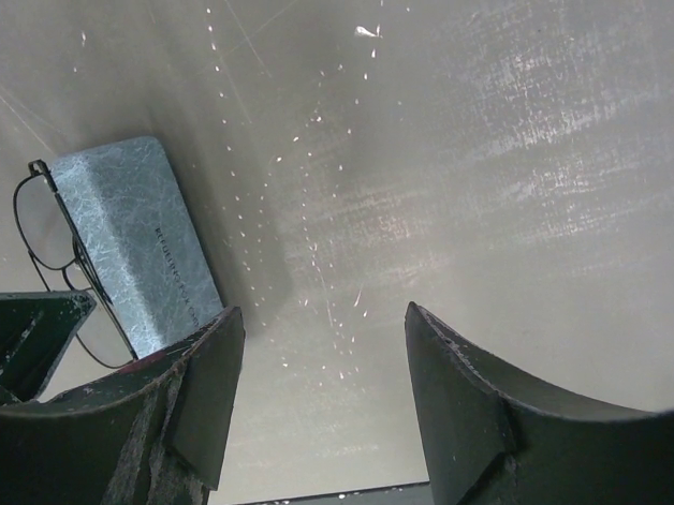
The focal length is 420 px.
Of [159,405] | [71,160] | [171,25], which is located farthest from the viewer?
[171,25]

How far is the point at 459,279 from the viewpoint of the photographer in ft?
0.84

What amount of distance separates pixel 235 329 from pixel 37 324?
158 millimetres

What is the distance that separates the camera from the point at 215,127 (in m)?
0.24

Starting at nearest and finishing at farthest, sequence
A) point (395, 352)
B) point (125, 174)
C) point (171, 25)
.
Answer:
point (125, 174) → point (171, 25) → point (395, 352)

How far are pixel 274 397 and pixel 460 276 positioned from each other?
0.17m

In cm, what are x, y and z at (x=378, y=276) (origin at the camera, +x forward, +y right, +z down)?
(26.4, 2.6, 1.5)

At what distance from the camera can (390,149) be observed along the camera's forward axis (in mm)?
232

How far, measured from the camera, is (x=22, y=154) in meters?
0.28

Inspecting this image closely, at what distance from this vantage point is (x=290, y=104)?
232mm

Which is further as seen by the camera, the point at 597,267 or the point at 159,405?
the point at 597,267

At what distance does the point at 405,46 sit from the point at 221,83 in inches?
4.01

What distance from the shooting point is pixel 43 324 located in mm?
226

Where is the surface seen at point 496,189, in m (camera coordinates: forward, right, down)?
(0.230, 0.087, -0.035)

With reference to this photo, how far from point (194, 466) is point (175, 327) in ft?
0.44

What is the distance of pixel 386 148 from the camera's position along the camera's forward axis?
0.762 feet

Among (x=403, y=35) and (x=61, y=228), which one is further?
(x=61, y=228)

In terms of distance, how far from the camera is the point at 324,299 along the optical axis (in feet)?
0.91

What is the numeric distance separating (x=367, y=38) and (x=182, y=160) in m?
0.13

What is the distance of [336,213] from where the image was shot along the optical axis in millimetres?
253

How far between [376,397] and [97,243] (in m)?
0.21

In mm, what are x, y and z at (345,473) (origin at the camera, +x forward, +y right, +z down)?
(341, 7, 181)
